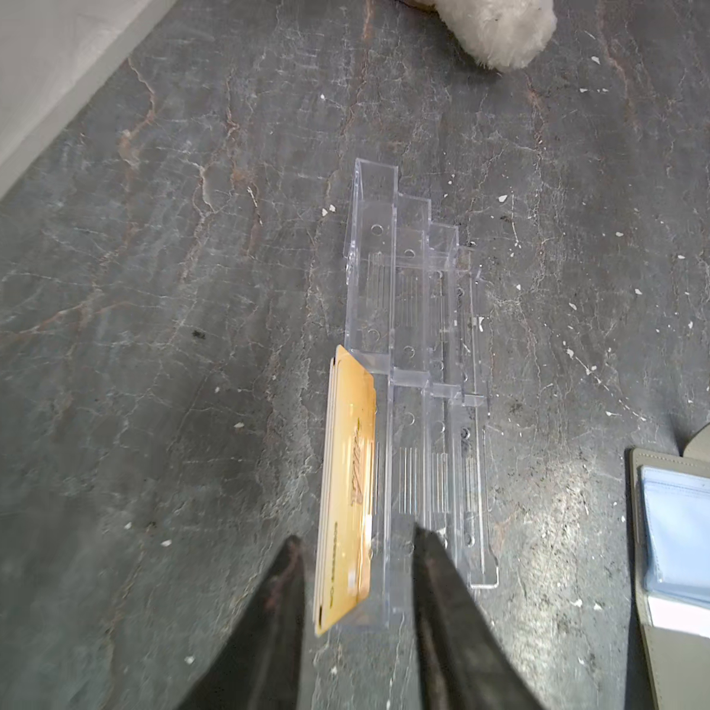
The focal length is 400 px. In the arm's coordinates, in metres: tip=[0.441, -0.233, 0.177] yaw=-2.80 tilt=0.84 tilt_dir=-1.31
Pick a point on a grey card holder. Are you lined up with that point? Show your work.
Grey card holder: at (702, 674)
Where the gripper would land if lowered vertically: (348, 543)
Offset right in the image ≈ 0.221 m
Offset up in the image ≈ -0.079 m
Image right, in the arm's axes = (cos(yaw), sin(yaw)) = (cos(-2.80), sin(-2.80)) = (-0.942, -0.335)
Image up, in the arm's axes = (-sin(yaw), cos(yaw)) = (0.335, -0.942)
Move = offset right · image right + offset up · image up = 0.221 · (-0.942, -0.335) + (-0.079) · (0.335, -0.942) = (-0.235, 0.000) m
New position = tip + move = (0.441, -0.233) + (-0.235, 0.000) = (0.206, -0.233) m
Length of the move = √((-0.235)² + 0.000²) = 0.235 m
Lined up (within 0.02 m)? 0.235 ≥ 0.02, so no
